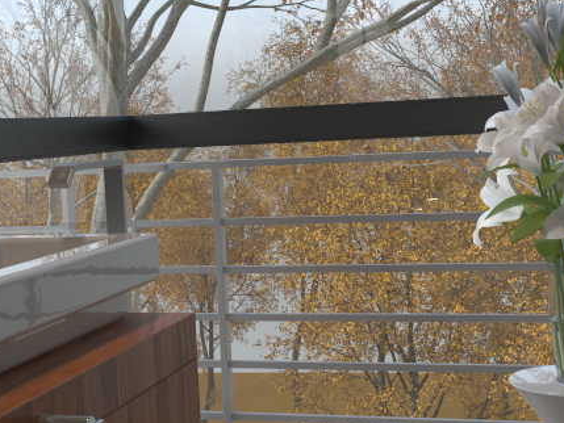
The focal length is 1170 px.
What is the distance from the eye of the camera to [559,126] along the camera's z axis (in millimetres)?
2248

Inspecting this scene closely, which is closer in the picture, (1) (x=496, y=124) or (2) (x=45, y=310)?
(2) (x=45, y=310)

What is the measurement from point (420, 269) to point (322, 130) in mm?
3928

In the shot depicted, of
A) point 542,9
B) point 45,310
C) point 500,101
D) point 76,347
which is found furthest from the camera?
point 500,101

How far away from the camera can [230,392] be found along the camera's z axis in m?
7.56

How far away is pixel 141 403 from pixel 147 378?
47mm

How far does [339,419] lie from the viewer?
7.14 metres

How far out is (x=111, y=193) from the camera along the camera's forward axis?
228cm

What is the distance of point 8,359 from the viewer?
1.63 meters

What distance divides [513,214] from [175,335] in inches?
33.3

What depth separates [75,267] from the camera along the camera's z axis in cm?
175

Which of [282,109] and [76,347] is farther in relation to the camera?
[282,109]

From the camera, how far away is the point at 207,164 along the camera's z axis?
784cm

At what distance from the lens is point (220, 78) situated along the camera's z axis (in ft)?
18.1

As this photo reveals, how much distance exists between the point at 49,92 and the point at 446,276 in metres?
19.7

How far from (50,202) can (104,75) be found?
25346mm

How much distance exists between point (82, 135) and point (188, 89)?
278 centimetres

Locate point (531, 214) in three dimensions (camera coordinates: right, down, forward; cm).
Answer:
(48, 1, 232)

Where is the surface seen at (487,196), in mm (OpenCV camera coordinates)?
(423, -31, 2470)

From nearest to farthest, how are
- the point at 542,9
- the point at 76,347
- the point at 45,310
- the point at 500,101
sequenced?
the point at 45,310
the point at 76,347
the point at 542,9
the point at 500,101

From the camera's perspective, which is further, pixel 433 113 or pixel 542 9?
pixel 433 113

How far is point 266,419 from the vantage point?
24.2ft

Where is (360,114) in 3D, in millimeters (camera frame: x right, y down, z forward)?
(198, -245, 2993)
